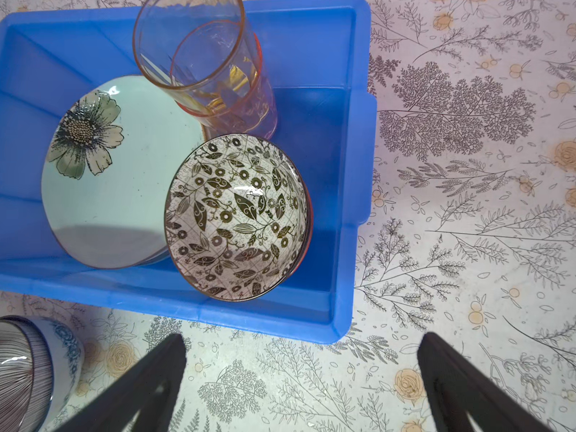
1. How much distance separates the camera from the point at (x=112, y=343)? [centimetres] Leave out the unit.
30.3
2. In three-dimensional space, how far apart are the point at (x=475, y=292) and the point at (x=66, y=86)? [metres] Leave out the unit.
0.504
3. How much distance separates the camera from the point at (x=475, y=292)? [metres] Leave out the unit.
0.228
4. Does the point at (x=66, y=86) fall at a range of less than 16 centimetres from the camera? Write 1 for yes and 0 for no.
0
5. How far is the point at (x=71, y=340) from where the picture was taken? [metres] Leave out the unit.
0.278
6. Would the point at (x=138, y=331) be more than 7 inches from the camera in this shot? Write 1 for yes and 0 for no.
1
